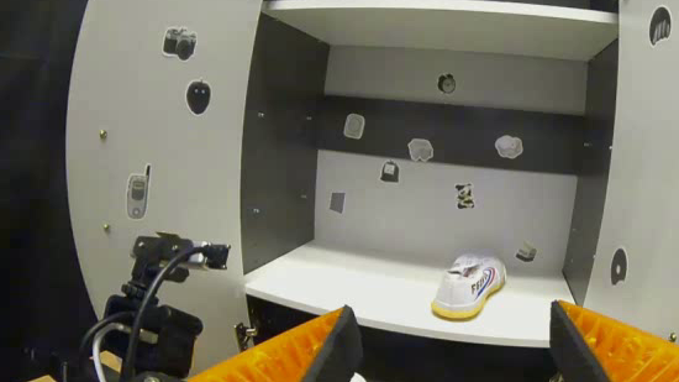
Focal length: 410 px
Find the depth of the higher shelf near x=445, y=22. Answer in inches.
Answer: 18.8
Find the depth of the spot at pixel x=382, y=45. Answer in inches.
Answer: 27.3
Find the depth of the spot at pixel x=500, y=268. Answer in inches.
Answer: 24.4
Find the depth of the spot at pixel x=220, y=61. Answer in inches.
Answer: 18.3
Find the depth of the spot at pixel x=157, y=85. Answer in inches.
Answer: 15.0
Find the depth of the spot at pixel x=398, y=47. Answer in inches.
Answer: 27.6
Where along the depth axis is the spot at pixel x=305, y=268, counting from the camera (inches)?
Answer: 27.3
From the camera, how far is the spot at pixel x=632, y=167 (inches)?
Answer: 11.6
